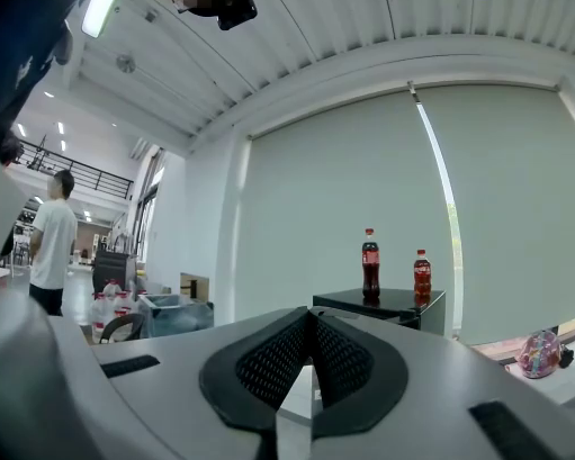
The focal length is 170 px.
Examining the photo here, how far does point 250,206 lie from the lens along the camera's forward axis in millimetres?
1592

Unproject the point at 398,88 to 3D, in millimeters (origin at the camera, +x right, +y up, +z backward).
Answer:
(871, 1163, -935)

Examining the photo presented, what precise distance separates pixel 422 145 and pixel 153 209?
3.914 m

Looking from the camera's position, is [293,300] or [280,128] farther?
[280,128]

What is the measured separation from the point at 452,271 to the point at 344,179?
91.0cm

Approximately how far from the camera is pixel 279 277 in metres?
1.288

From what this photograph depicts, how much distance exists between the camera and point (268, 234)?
1413mm

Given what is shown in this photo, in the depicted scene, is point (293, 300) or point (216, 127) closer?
point (293, 300)

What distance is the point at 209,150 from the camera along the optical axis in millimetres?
1914

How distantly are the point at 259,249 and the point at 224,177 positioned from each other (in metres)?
0.786

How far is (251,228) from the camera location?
1.531 m

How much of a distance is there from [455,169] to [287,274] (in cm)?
136.3

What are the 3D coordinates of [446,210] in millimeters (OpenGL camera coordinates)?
(919, 106, -733)

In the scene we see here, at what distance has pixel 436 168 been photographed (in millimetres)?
785

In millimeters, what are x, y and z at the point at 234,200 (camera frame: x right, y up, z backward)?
(-517, 280, -1619)

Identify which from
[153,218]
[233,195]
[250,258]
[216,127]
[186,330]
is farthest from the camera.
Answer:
[153,218]

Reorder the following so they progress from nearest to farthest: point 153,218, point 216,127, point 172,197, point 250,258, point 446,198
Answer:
point 446,198 → point 250,258 → point 216,127 → point 172,197 → point 153,218

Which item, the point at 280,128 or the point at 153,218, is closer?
the point at 280,128

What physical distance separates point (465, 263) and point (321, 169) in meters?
1.156

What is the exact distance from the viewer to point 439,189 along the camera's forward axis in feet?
2.513

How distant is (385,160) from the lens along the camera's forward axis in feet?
3.206

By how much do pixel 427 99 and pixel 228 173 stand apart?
72.78 inches

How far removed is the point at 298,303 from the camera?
3.832ft
